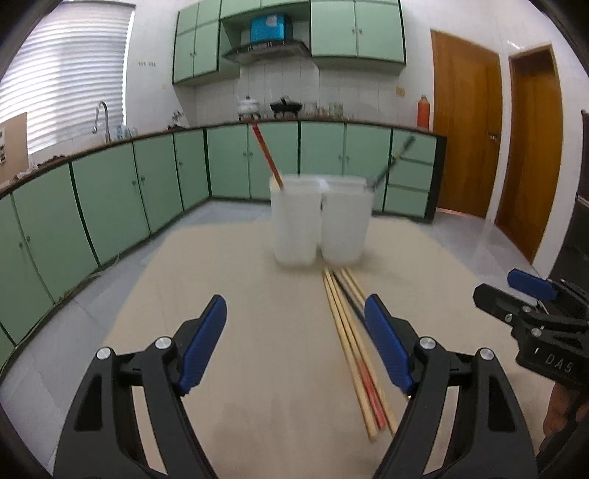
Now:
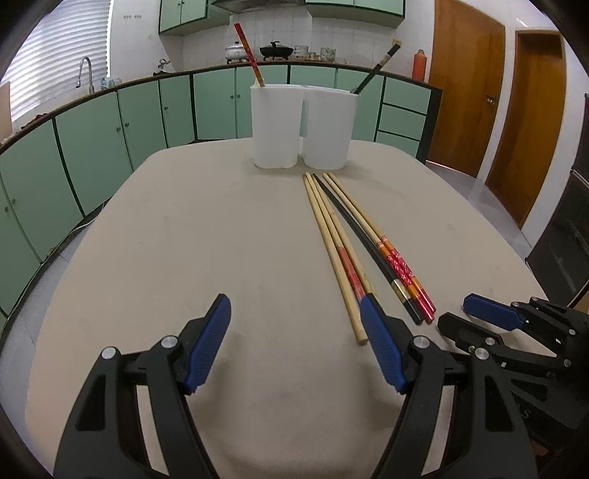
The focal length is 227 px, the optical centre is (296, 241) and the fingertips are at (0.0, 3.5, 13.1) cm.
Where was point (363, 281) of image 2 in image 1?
[377, 389]
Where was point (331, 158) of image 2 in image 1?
[348, 253]
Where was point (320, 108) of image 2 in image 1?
[337, 205]
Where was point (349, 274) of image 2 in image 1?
[365, 383]
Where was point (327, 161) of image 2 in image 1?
[344, 256]
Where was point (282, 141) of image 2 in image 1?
[302, 240]
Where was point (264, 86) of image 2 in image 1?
[283, 188]
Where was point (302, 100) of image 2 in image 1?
[320, 199]
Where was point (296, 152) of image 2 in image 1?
[314, 243]
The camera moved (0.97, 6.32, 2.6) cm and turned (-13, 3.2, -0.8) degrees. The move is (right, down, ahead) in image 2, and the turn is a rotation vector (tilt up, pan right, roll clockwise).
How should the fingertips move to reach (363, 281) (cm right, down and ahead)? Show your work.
In image 1: (377, 389)
Lens distortion: too large to triangulate
Depth ≈ 16.7 cm
Right of the camera ≈ 5.2 cm
Down from the camera ≈ 3.0 cm
Offset = (right, down, depth) - fingertips = (5.2, 3.0, 16.7) - (0.0, 3.5, 13.1) = (5.2, -0.5, 3.6) cm
If I closed now, would that point be between the fingertips? no
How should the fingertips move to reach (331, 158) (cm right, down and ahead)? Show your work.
In image 1: (348, 253)
Lens distortion: too large to triangulate
Depth ≈ 31.7 cm
Right of the camera ≈ 5.2 cm
Down from the camera ≈ -12.3 cm
Offset = (right, down, depth) - fingertips = (5.2, -12.3, 31.7) - (0.0, 3.5, 13.1) = (5.2, -15.8, 18.6) cm
If I closed now, would that point be between the fingertips? no
